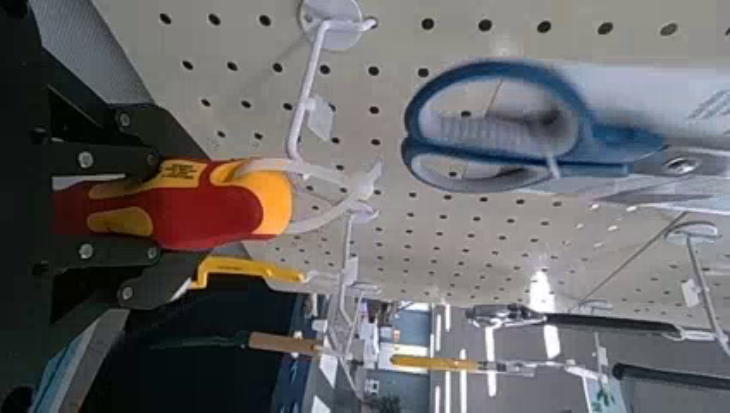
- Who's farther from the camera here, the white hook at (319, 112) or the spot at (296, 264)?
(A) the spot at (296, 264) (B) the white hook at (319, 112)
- (A)
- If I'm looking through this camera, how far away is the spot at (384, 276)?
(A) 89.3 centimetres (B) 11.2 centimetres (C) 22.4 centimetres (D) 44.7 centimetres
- (D)
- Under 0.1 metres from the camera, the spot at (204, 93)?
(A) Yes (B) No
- (B)
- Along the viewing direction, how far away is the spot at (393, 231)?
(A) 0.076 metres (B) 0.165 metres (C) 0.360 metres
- (C)
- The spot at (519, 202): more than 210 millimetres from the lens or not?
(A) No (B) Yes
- (B)
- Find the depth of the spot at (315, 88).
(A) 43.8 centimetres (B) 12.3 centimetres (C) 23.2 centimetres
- (C)
